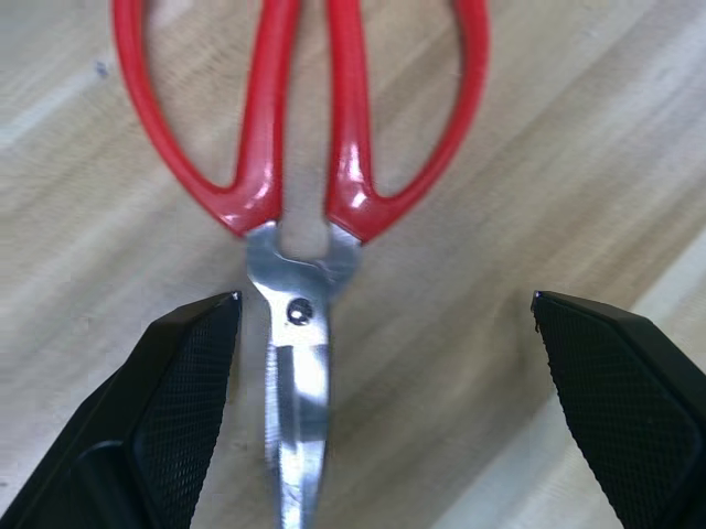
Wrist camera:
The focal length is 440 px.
the red-looped scissors at (259, 193) camera depth	0.10 metres
distance from the surface at (17, 99) to the surface at (473, 96)	0.11 metres
the surface at (638, 406) depth value	0.07 metres
estimated depth of the surface at (17, 99)	0.10 metres
the surface at (297, 180) distance from lens	0.11 metres
distance from camera to the surface at (228, 165)	0.10 metres
distance camera to the surface at (577, 131)	0.11 metres
